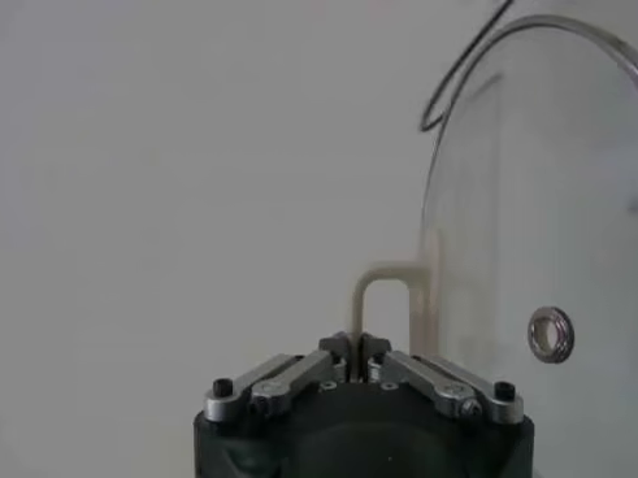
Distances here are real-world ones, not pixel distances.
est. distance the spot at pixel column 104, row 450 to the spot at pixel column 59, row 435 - 6.9 cm
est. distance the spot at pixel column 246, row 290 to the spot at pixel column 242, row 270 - 2.6 cm
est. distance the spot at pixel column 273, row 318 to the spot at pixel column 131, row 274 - 20.4 cm
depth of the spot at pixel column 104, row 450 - 59.2 cm
